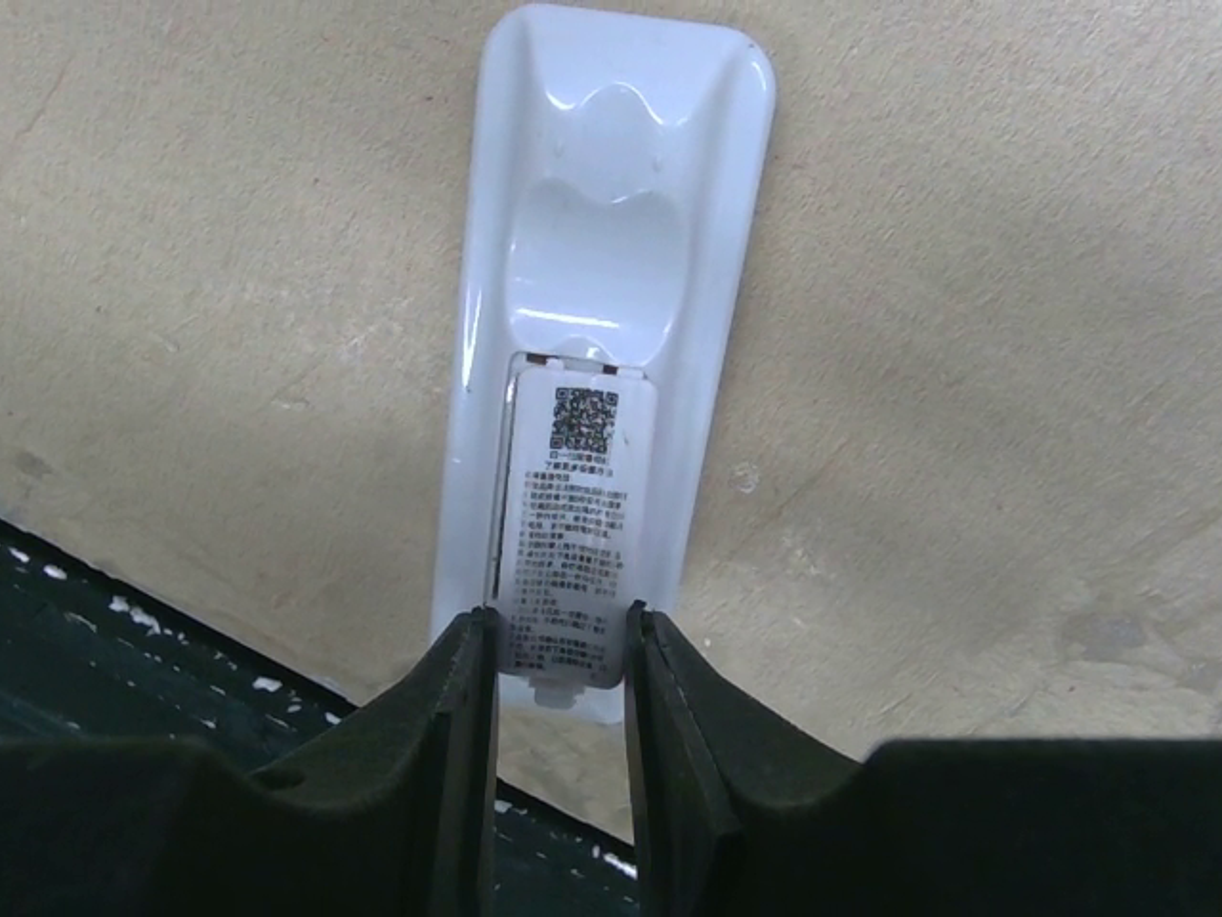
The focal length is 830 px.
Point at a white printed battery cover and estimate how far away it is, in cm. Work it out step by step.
Location: (587, 411)
Opposite edges: (557, 692), (591, 373)
Apparent size = sqrt((591 - 557)^2 + (692 - 373)^2) = 321 px
Real size: about 5.7 cm
Distance from the camera = focal length * real size / apparent size = 830 * 5.7 / 321 = 14.7 cm
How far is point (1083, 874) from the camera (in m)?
0.031
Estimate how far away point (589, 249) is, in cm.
13.7
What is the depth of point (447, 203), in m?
0.158
